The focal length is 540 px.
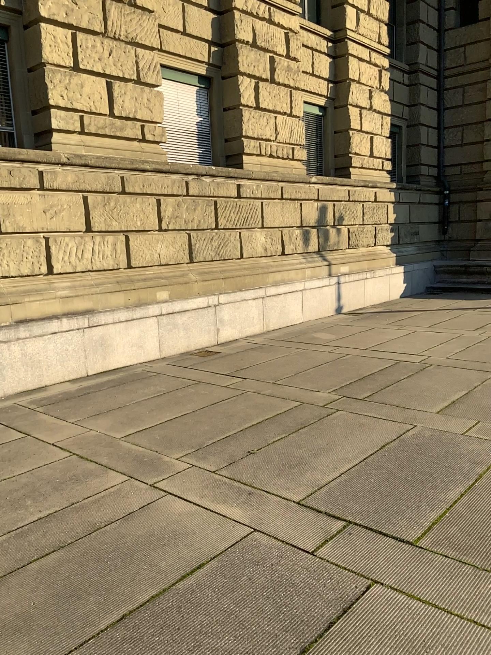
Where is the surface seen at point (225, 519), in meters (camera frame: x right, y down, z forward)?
(-0.11, 1.16, 3.16)

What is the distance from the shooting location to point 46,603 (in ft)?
8.16

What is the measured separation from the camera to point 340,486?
3.51 m

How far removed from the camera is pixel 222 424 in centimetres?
480

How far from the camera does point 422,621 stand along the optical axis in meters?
2.18

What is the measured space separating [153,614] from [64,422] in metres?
2.87

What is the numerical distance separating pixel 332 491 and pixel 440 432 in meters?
1.33

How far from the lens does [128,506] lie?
337cm

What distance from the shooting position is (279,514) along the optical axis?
3188mm

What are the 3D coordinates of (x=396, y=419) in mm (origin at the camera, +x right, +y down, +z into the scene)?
(1306, 853, 4668)

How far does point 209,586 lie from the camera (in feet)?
8.36

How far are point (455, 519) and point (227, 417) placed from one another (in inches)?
97.5

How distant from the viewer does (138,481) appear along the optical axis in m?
3.74

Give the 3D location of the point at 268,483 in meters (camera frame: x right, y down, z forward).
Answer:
(0.16, 1.08, 3.60)

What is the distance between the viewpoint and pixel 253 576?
8.56 feet

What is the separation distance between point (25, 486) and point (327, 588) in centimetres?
223
